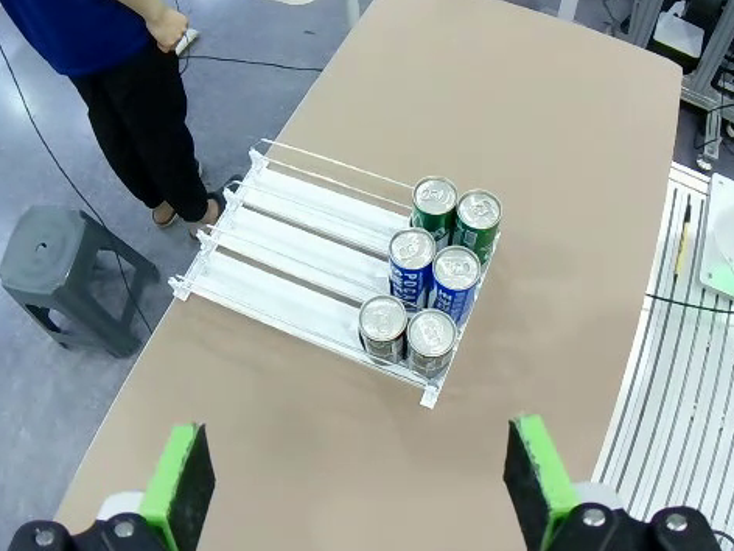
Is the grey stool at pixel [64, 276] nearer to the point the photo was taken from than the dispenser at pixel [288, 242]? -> no
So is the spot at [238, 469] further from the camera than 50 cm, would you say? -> yes
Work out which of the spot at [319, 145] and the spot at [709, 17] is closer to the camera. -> The spot at [319, 145] is closer to the camera.
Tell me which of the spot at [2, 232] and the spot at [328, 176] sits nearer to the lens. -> The spot at [328, 176] is closer to the camera.
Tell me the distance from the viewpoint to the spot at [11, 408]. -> Around 157.6 cm.
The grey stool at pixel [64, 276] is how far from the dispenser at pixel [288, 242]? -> My estimate is 86.2 cm.
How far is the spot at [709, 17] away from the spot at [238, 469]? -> Estimated: 225.6 cm.
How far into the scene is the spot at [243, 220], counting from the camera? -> The camera is 78.4 cm from the spot at [243, 220].
